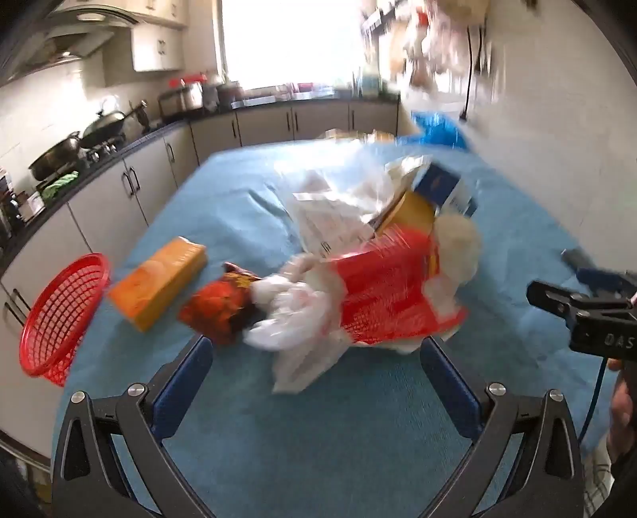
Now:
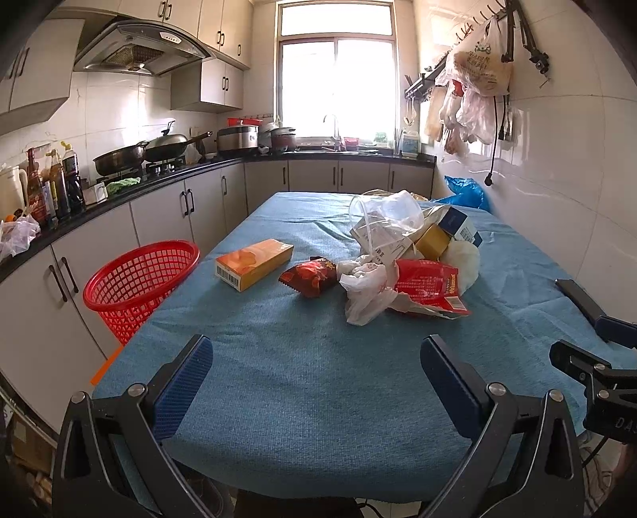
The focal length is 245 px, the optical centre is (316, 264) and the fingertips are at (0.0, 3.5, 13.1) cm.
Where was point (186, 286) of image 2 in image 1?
[93, 327]
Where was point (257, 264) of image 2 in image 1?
[155, 291]
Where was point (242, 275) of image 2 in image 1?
[135, 316]
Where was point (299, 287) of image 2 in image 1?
[205, 330]
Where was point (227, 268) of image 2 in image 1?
[119, 307]
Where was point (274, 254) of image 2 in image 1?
[177, 267]
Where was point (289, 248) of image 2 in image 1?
[199, 253]
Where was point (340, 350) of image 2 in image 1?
[269, 434]
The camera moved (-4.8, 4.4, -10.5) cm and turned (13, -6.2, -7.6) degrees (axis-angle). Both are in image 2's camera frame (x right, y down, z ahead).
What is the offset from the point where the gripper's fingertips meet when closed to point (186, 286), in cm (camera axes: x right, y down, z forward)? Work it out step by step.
Match in image 1: (93, 327)
Lens distortion: too large to triangulate
Depth by eye ≈ 26.7 cm
Right of the camera ≈ -15.9 cm
Down from the camera ≈ 2.6 cm
Offset = (right, down, depth) − fingertips = (-15.9, 2.6, 26.7) − (0.0, 3.5, 13.1) = (-15.9, -0.9, 13.6) cm
Between the fingers? no
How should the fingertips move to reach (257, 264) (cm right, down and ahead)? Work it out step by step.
Match in image 1: (155, 291)
Lens distortion: too large to triangulate
Depth by eye ≈ 28.0 cm
Right of the camera ≈ -6.9 cm
Down from the camera ≈ -0.1 cm
Offset = (right, down, depth) − fingertips = (-6.9, -0.1, 28.0) − (0.0, 3.5, 13.1) = (-6.9, -3.6, 14.9) cm
Between the fingers? no
